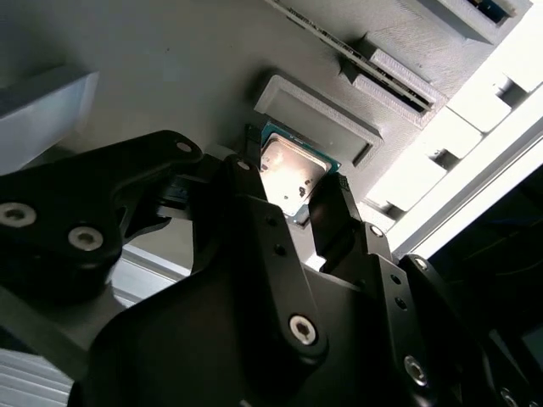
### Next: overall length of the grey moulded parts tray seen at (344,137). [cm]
6 cm.

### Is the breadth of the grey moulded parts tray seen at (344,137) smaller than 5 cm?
Yep.

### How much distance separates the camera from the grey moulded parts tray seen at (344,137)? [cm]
15 cm.

